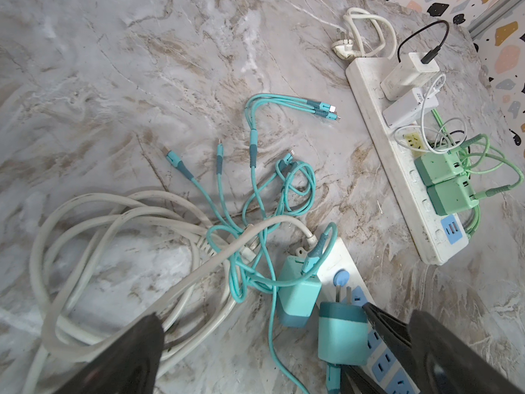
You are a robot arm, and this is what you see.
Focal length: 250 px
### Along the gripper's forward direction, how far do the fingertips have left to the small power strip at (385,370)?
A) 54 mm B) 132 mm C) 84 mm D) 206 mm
C)

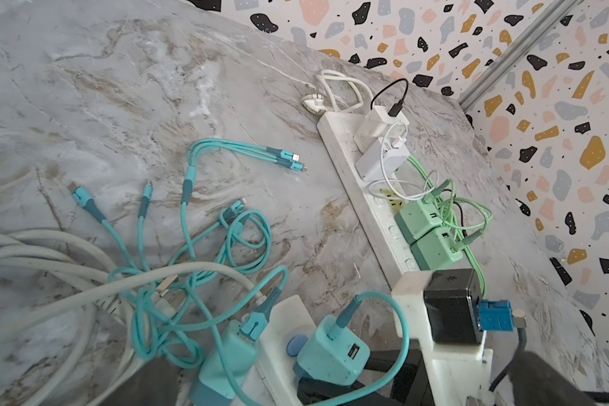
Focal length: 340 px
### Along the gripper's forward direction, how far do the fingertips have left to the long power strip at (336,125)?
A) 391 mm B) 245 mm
A)

